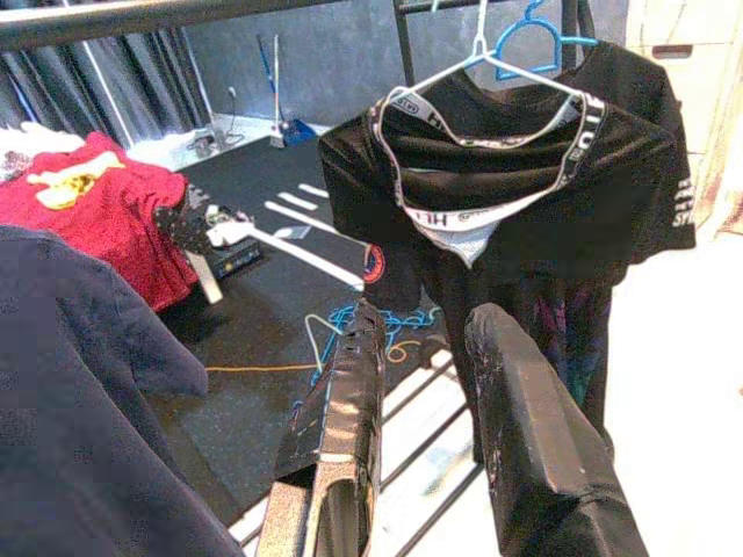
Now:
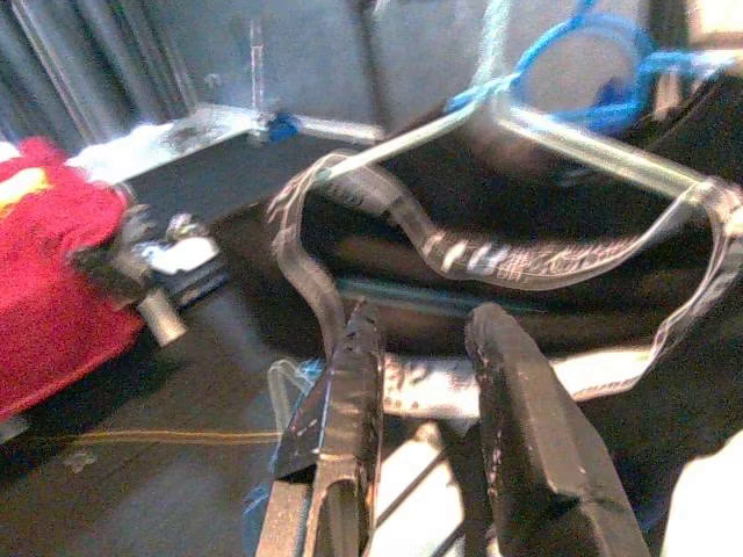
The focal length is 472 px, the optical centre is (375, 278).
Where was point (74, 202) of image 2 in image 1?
[144, 178]
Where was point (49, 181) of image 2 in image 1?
[121, 162]
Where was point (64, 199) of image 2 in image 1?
[136, 175]
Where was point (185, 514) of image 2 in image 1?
[240, 422]
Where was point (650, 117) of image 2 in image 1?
[571, 71]
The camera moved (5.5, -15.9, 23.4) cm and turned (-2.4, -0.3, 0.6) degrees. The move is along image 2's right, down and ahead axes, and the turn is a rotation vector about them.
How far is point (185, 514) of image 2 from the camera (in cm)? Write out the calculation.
Match in image 1: (240, 422)
Lens distortion: small
Corrected for the turn = (240, 422) rotated by (2.4, 0.3, -0.6) degrees = (246, 402)
Parallax in y = 402 - 514 = -112 px
Pixels from centre = 402 - 278 = 124 px
Depth = (focal length * move down - pixels from centre * move ahead) / parallax = (472 * (-15.9) - 124 * 23.4) / (-112) = (-7504.8 - 2901.6) / (-112) = -10406.4 / (-112) = 92.9 cm
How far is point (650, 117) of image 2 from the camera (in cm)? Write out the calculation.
Match in image 1: (571, 71)
Lens distortion: small
Corrected for the turn = (571, 71) rotated by (2.4, 0.3, -0.6) degrees = (575, 44)
Parallax in x = 575 - 650 = -75 px
Pixels from centre = 575 - 375 = 200 px
Depth = (focal length * move right - pixels from centre * move ahead) / parallax = (472 * 5.5 - 200 * 23.4) / (-75) = (2596 - 4680) / (-75) = -2084 / (-75) = 27.8 cm
